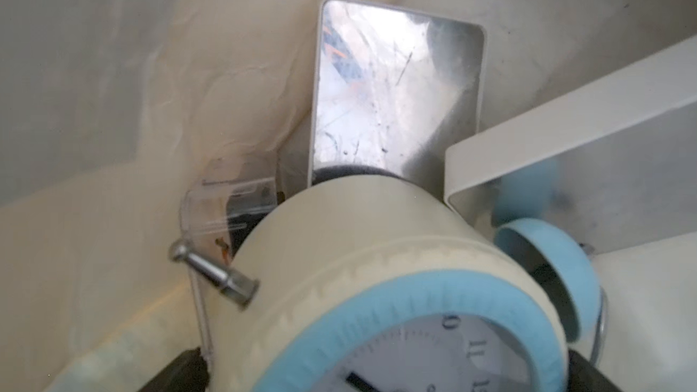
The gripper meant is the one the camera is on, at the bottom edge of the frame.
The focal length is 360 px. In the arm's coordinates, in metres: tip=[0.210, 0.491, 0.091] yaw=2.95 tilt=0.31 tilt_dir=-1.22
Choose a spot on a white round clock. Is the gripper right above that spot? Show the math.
White round clock: at (390, 368)
Spot straight below the gripper: (380, 371)
Gap right in the image ~ 0.004 m
Gap up in the image ~ 0.012 m
Image right, in the arm's axes = (cos(yaw), sin(yaw)) = (cos(2.95), sin(2.95)) = (-0.982, 0.190)
Image up, in the arm's axes = (-sin(yaw), cos(yaw)) = (-0.190, -0.982)
Move = gap right * image right + gap up * image up = 0.004 * (-0.982, 0.190) + 0.012 * (-0.190, -0.982) = (-0.006, -0.011) m
New position = tip + move = (0.210, 0.491) + (-0.006, -0.011) = (0.204, 0.480) m
Distance to move = sqrt((-0.006)**2 + (-0.011)**2) = 0.013 m
Lined up (within 0.02 m)? 0.013 < 0.02, so yes
